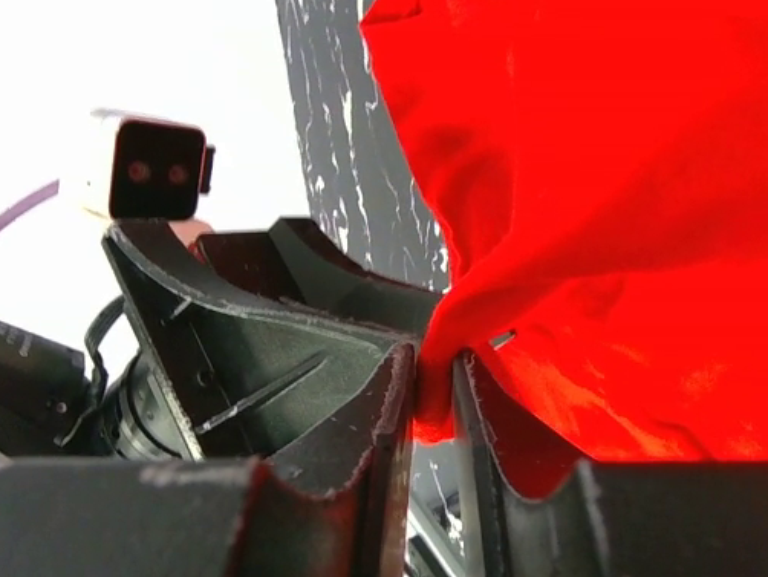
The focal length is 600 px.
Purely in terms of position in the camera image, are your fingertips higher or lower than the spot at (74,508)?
higher
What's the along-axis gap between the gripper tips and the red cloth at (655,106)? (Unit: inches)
2.2 in
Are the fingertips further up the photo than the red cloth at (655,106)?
no
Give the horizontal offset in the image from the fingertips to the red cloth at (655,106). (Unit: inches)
2.3 in to the right
